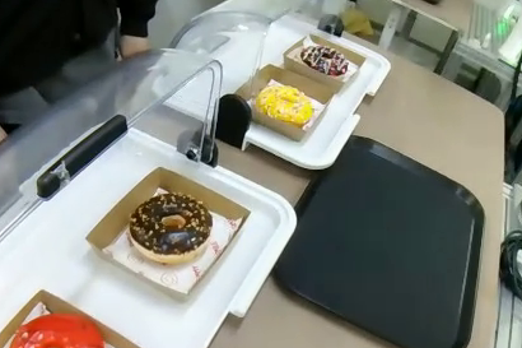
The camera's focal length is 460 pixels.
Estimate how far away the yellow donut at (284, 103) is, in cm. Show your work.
Real size ≈ 8.8 cm
Edges: (259, 94), (312, 112)
Apparent size = √((312 - 259)² + (112 - 94)²) = 56 px
Distance from the camera = focal length · real size / apparent size = 460 · 8.8 / 56 = 72.3 cm
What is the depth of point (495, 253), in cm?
64.0
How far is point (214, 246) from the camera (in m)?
0.523
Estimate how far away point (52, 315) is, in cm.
39.9
